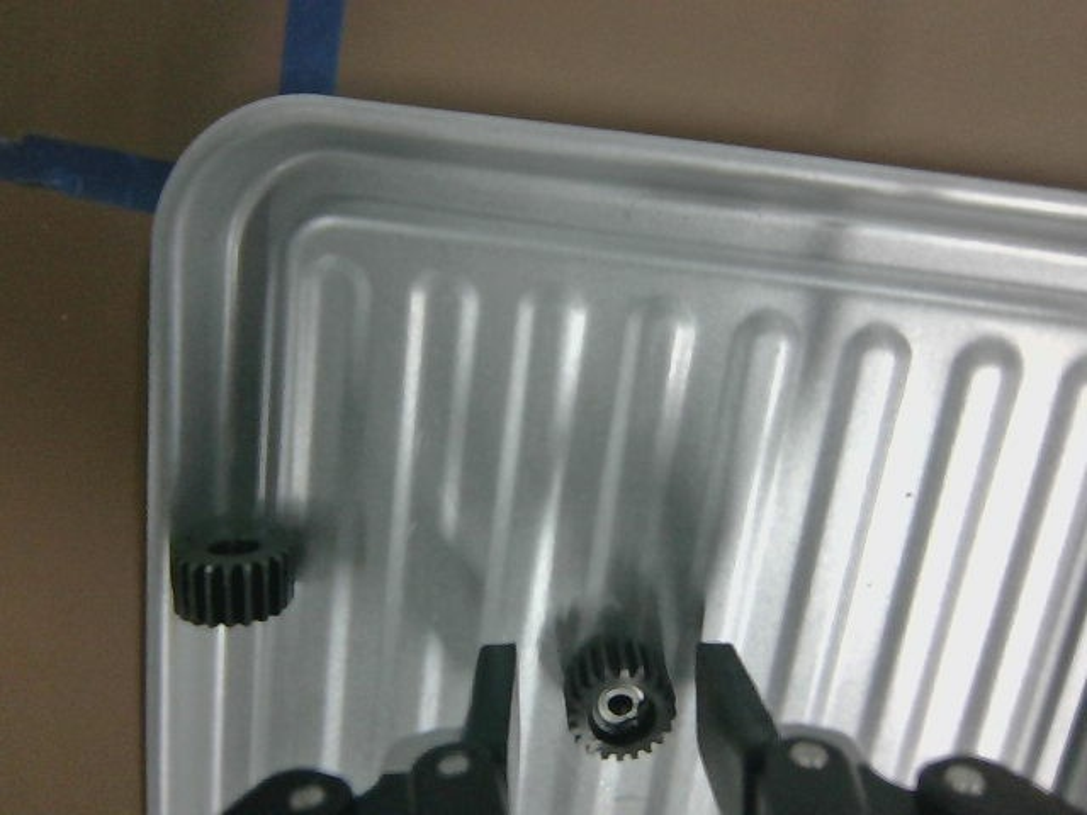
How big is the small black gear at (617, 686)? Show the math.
True size ≈ 2.3 cm
Endpoints: (612, 637), (626, 755)
Size in the image = √((626 − 612)² + (755 − 637)²) = 119 px
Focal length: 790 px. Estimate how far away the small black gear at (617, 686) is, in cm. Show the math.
Distance = focal length × true size / size in the image = 790 × 2.3 / 119 = 15.3 cm
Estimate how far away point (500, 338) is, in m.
0.151
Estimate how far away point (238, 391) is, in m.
0.154
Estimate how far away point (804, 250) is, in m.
0.145
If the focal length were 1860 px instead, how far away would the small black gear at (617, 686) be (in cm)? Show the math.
Distance = focal length × true size / size in the image = 1860 × 2.3 / 119 = 35.9 cm
